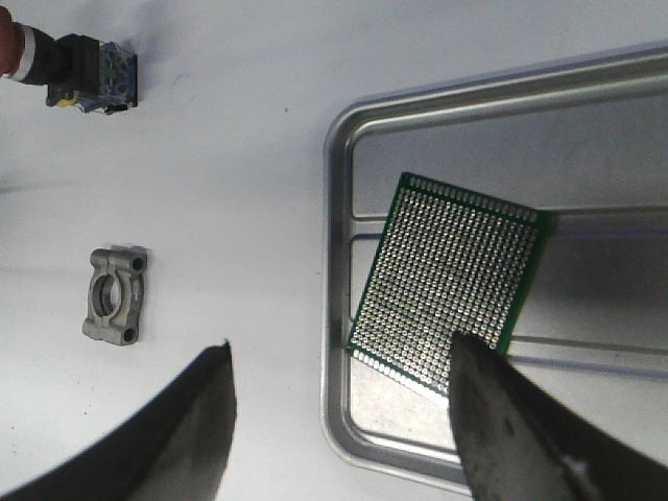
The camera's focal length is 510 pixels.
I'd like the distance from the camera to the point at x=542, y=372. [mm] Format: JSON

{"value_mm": 178}

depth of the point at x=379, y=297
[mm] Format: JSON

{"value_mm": 212}

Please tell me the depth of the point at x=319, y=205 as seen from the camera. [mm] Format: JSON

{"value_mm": 236}

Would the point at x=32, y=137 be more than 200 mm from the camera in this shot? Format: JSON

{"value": true}

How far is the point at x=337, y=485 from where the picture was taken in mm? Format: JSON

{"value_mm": 223}

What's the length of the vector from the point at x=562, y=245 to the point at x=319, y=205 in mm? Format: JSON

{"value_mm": 104}

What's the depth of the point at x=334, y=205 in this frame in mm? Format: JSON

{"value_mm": 223}

